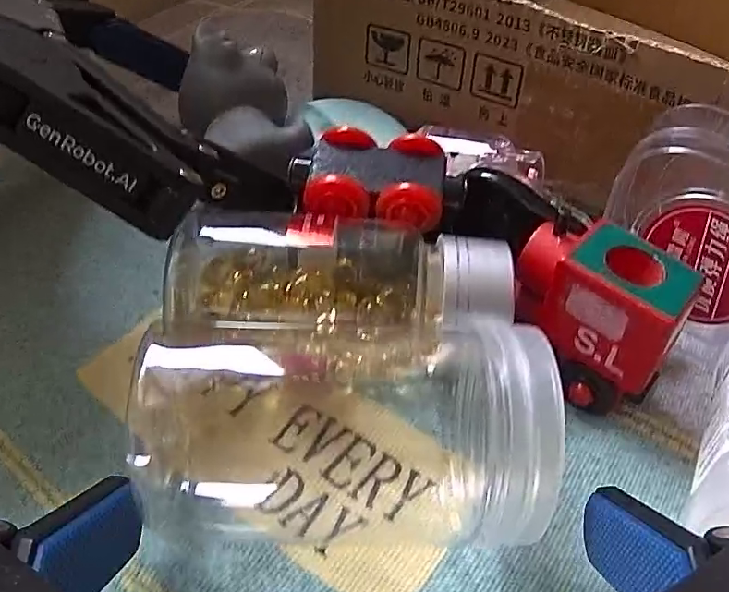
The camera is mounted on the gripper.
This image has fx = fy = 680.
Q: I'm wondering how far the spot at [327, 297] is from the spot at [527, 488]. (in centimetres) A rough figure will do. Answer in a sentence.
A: The spot at [327, 297] lies at a distance from the spot at [527, 488] of about 7 centimetres.
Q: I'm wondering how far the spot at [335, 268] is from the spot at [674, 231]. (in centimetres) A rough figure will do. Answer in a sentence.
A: The spot at [335, 268] lies at a distance from the spot at [674, 231] of about 11 centimetres.
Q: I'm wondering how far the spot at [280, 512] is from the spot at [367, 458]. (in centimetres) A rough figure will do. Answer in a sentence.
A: The spot at [280, 512] lies at a distance from the spot at [367, 458] of about 3 centimetres.
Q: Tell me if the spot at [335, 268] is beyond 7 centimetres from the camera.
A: Yes
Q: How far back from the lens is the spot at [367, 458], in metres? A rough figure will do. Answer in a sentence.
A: From where the picture was taken, the spot at [367, 458] is about 0.18 metres away.
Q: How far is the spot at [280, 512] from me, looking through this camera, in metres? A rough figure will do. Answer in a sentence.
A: Along the camera's viewing axis, the spot at [280, 512] is 0.17 metres out.
